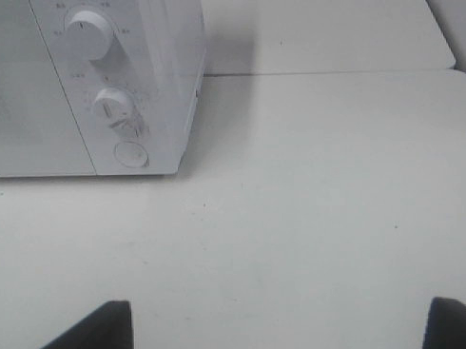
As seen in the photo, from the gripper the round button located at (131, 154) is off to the left.
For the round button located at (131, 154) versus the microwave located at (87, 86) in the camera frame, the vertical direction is down.
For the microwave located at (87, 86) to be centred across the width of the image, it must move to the right.
